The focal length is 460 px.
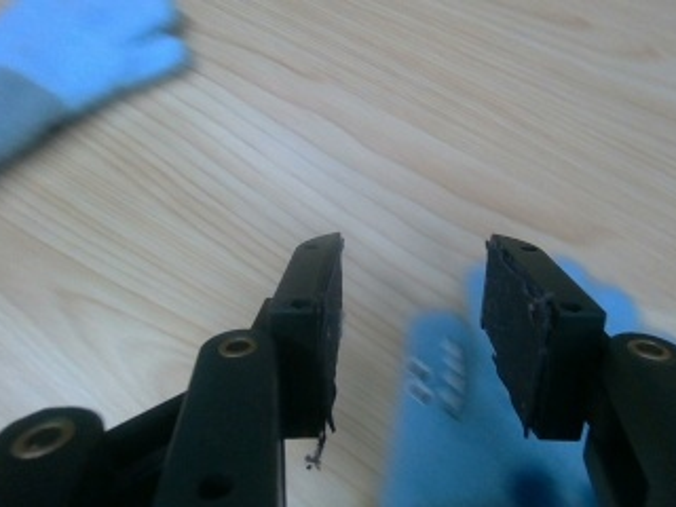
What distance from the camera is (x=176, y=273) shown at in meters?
0.168

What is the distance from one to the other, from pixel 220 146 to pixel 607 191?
6.05 inches

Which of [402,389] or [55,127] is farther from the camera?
[55,127]

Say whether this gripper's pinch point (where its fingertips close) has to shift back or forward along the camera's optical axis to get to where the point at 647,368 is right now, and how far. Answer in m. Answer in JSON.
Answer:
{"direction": "back", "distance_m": 0.053}

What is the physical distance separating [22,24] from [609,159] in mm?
245

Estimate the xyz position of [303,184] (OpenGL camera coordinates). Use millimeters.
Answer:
(-13, 27, -179)

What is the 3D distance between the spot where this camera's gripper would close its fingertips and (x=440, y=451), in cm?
5.7

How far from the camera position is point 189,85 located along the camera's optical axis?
201mm

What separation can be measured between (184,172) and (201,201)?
0.016 metres

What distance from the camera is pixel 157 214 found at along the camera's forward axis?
17.8 centimetres

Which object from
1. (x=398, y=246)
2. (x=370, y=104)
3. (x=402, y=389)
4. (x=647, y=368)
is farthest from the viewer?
(x=370, y=104)

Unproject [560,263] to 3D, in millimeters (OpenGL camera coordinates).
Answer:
(81, -3, -161)

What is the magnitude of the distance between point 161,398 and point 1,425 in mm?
50

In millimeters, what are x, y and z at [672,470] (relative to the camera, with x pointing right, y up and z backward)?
(34, -22, -44)

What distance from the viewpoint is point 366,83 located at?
0.196 m

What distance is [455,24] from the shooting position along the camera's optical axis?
8.16 inches

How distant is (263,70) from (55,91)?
80 mm

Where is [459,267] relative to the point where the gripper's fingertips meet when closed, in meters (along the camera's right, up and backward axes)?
(0.027, 0.001, -0.051)

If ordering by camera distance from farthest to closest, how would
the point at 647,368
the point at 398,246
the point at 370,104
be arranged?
1. the point at 370,104
2. the point at 398,246
3. the point at 647,368

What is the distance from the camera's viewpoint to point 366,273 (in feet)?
0.537

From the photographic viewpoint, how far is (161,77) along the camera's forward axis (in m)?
0.202

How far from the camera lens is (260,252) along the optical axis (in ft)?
0.556

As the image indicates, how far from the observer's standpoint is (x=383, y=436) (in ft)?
0.469

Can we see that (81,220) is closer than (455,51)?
Yes

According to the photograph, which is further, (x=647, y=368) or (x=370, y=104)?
(x=370, y=104)

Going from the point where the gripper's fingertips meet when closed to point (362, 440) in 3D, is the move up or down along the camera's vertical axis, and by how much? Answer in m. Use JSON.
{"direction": "down", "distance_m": 0.052}

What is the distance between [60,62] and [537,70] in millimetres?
197
